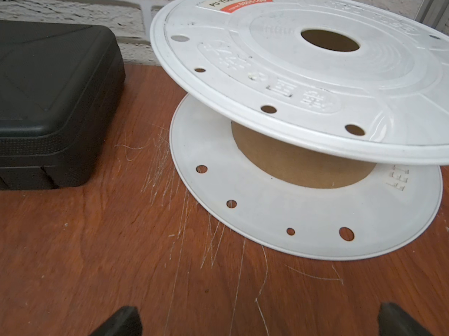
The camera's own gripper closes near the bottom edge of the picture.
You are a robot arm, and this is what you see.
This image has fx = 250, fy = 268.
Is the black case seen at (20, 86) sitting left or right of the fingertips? Left.
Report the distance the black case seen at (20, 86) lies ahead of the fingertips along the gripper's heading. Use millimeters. 133 mm.
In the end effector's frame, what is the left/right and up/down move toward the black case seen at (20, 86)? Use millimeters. Left 183 mm, up 62 mm.
